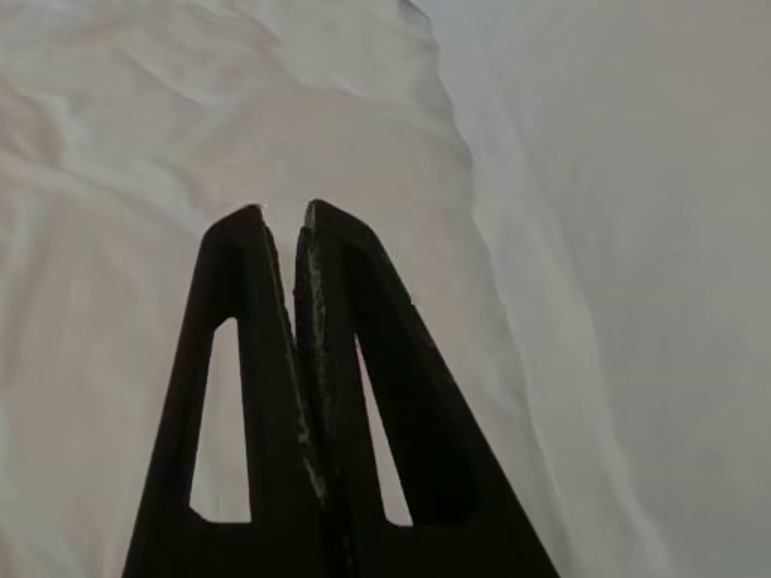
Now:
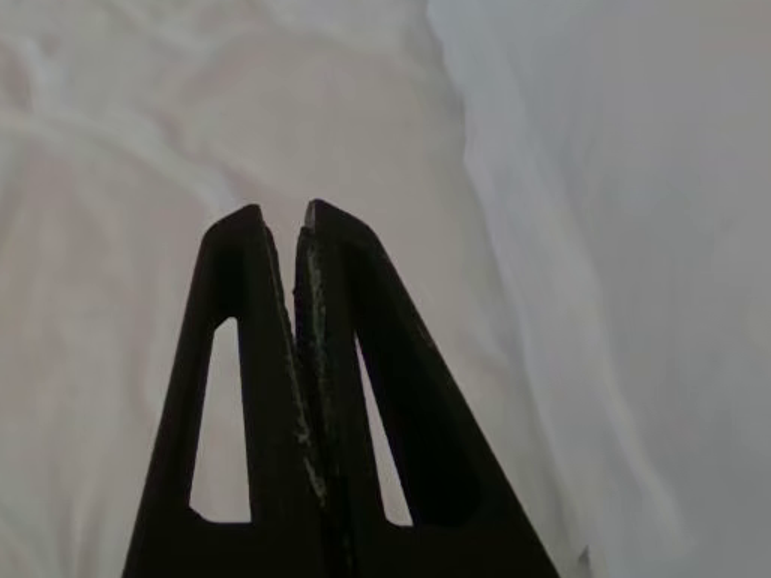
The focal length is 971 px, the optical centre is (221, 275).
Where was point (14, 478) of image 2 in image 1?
[46, 519]
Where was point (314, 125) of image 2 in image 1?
[329, 179]
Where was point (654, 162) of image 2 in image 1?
[648, 220]
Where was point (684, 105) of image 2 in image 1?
[675, 166]
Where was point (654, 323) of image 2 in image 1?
[649, 373]
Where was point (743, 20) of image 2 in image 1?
[730, 85]
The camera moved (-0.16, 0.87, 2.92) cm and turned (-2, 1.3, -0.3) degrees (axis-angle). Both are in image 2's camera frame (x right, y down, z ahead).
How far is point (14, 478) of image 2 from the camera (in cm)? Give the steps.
Match in image 1: (46, 519)
Lens distortion: small
With the camera's turn undone = (46, 519) rotated by (2, -1.3, 0.3) degrees = (23, 483)
Shift in x = 23 − 14 = 9 px, too small to triangulate
Estimated depth ≈ 42.2 cm
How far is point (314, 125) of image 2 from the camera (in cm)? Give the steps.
Match in image 1: (329, 179)
Lens distortion: small
With the camera's turn undone = (329, 179) rotated by (2, -1.3, 0.3) degrees = (308, 145)
Shift in y = 145 − 125 = 20 px
Pixels from centre = 145 − 275 = -130 px
Depth = (focal length × move down − pixels from centre × move ahead) ÷ shift = (971 × 0.87 − (-130) × 2.92) ÷ 20 = (844.77 − (-379.6)) ÷ 20 = 1224.37 ÷ 20 = 61.2 cm
